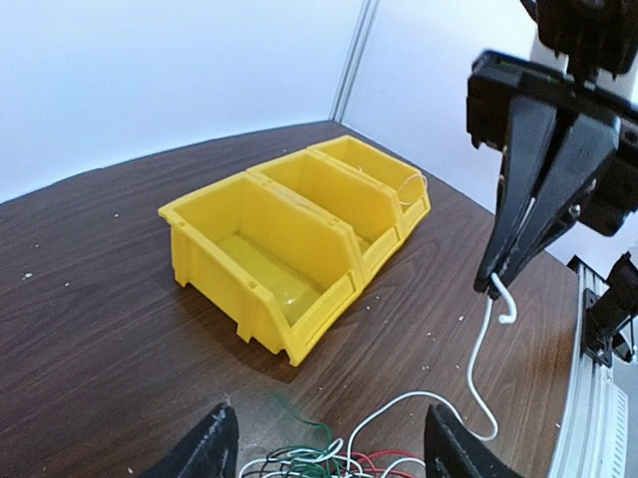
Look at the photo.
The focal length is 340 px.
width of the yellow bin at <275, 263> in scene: 7.1 in.
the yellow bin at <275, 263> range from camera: 14.8 in.
